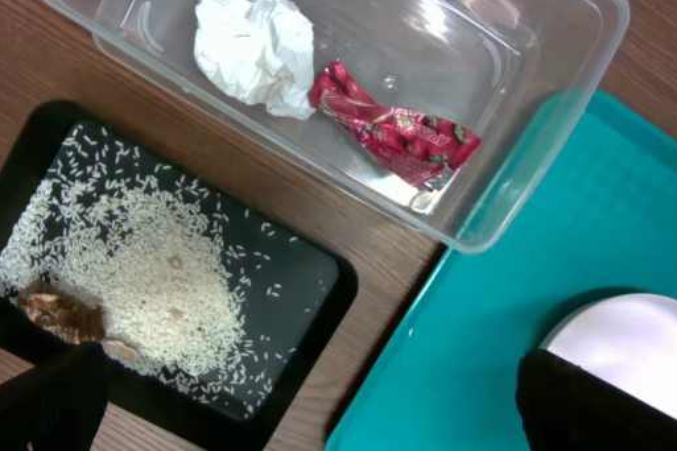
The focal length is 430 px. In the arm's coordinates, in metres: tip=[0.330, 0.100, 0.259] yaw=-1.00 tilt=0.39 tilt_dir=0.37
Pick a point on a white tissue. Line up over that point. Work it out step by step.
White tissue: pixel (254, 41)
Spot straight below the gripper: (289, 231)
Gap right in the image ≈ -0.027 m
Gap up in the image ≈ 0.141 m
Image right, in the arm's axes = (cos(yaw), sin(yaw)) = (cos(-1.00), sin(-1.00)) = (0.540, -0.841)
Image up, in the arm's axes = (-sin(yaw), cos(yaw)) = (0.841, 0.540)
Move = gap right * image right + gap up * image up = -0.027 * (0.540, -0.841) + 0.141 * (0.841, 0.540) = (0.104, 0.099) m
New position = tip + move = (0.330, 0.100) + (0.104, 0.099) = (0.434, 0.199) m
Distance to move = sqrt(0.104^2 + 0.099^2) = 0.144 m
Lined up before moving (within 0.02 m)? 0.144 >= 0.02, so no
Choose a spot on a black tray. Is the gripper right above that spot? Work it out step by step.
Black tray: pixel (297, 319)
Spot straight below the gripper: (289, 231)
Gap right in the image ≈ 0.007 m
Gap up in the image ≈ -0.076 m
Image right, in the arm's axes = (cos(yaw), sin(yaw)) = (cos(-1.00), sin(-1.00)) = (0.540, -0.841)
Image up, in the arm's axes = (-sin(yaw), cos(yaw)) = (0.841, 0.540)
Move = gap right * image right + gap up * image up = 0.007 * (0.540, -0.841) + (-0.076) * (0.841, 0.540) = (-0.060, -0.047) m
New position = tip + move = (0.330, 0.100) + (-0.060, -0.047) = (0.270, 0.053) m
Distance to move = sqrt((-0.060)^2 + (-0.047)^2) = 0.076 m
Lined up (within 0.02 m)? 0.076 >= 0.02, so no
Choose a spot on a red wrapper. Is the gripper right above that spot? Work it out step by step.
Red wrapper: pixel (417, 143)
Spot straight below the gripper: (289, 231)
Gap right in the image ≈ 0.090 m
Gap up in the image ≈ 0.070 m
Image right, in the arm's axes = (cos(yaw), sin(yaw)) = (cos(-1.00), sin(-1.00)) = (0.540, -0.841)
Image up, in the arm's axes = (-sin(yaw), cos(yaw)) = (0.841, 0.540)
Move = gap right * image right + gap up * image up = 0.090 * (0.540, -0.841) + 0.070 * (0.841, 0.540) = (0.107, -0.038) m
New position = tip + move = (0.330, 0.100) + (0.107, -0.038) = (0.437, 0.062) m
Distance to move = sqrt(0.107^2 + (-0.038)^2) = 0.114 m
Lined up (within 0.02 m)? 0.114 >= 0.02, so no
